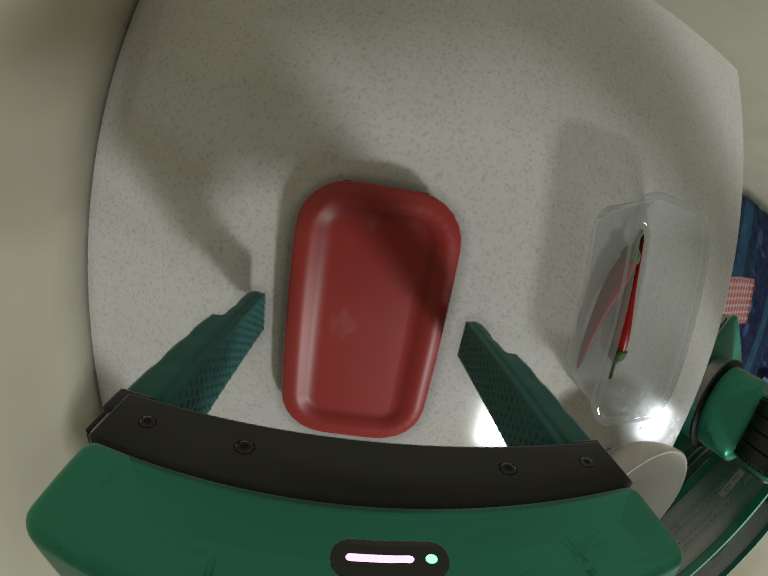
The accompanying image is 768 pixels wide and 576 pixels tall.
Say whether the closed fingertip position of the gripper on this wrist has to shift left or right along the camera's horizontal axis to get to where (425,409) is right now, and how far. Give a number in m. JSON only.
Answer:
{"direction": "right", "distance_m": 0.043}

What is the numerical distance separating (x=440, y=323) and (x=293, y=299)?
0.295 ft

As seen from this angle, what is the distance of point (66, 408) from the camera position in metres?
0.184

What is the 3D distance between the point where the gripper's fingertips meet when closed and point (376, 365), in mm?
31

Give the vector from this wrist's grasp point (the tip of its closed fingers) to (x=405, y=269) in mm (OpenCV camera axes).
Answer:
(24, -34, -2)

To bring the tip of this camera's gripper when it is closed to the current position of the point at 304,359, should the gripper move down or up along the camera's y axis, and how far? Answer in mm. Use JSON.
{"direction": "down", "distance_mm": 23}

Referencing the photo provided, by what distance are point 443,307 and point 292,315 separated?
3.59 inches

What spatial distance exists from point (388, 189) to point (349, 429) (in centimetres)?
16.1

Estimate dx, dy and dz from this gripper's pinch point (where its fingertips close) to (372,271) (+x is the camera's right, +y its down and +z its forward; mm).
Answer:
(5, -32, -2)

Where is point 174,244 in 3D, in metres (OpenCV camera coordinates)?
(-0.146, -0.030, 0.211)

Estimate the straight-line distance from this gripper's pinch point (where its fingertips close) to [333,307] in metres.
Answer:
0.022

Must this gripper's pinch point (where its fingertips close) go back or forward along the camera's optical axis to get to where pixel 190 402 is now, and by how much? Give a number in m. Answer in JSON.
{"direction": "back", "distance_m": 0.107}

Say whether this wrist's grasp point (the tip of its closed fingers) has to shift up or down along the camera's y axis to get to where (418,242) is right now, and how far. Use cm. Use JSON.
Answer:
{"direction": "up", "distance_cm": 4.9}

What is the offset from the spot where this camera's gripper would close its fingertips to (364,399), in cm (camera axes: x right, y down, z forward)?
(-0.1, 5.3, 2.0)

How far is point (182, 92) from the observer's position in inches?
7.45

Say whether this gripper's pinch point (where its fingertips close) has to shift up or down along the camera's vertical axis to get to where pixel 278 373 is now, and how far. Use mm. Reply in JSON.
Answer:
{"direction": "down", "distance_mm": 38}

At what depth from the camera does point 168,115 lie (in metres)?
0.192

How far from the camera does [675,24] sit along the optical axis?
0.191 meters

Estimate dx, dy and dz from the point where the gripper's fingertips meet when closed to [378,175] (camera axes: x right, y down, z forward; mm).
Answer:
(8, -94, 5)

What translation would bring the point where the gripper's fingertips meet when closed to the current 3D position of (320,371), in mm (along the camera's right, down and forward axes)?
(-30, 31, 13)
